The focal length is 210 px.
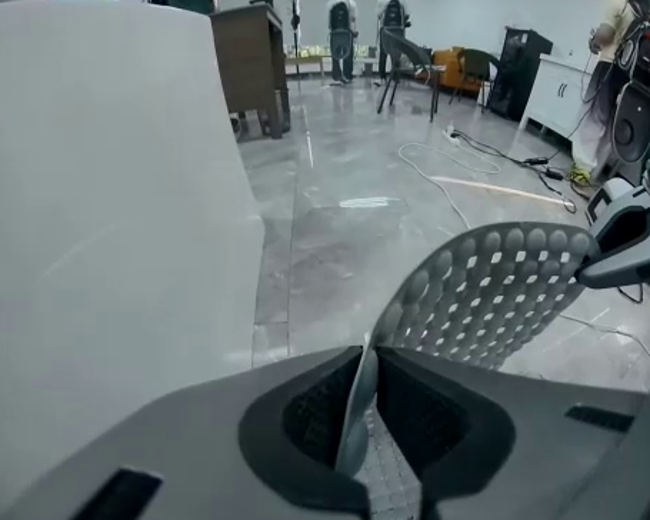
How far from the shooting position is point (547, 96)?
3.189 feet

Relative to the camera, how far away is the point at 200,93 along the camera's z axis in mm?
309

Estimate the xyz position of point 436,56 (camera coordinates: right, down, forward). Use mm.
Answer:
(1836, -3703, 2619)

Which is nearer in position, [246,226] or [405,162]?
[246,226]

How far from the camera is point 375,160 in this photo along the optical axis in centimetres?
94.5

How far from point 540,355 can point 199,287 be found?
2.332 feet

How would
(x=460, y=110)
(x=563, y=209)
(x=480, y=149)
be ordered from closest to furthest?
(x=563, y=209), (x=480, y=149), (x=460, y=110)

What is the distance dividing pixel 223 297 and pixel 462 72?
2890 mm

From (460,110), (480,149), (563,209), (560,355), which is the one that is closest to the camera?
(560,355)

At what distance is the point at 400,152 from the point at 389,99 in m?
1.439

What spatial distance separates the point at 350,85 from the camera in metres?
2.570

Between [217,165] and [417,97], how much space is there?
2.620m

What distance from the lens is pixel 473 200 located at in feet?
2.297

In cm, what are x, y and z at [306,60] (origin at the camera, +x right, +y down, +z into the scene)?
(-49.3, -349.3, 302.4)

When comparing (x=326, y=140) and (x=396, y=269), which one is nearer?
(x=396, y=269)

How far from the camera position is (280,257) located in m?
0.621

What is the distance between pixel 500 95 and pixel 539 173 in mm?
1709

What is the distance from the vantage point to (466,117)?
1475mm

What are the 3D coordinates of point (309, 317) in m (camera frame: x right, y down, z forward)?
(-0.038, 0.132, 0.498)

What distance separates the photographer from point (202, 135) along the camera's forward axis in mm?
334

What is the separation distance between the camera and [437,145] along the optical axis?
3.436ft

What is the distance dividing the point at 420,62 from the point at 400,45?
19.2cm
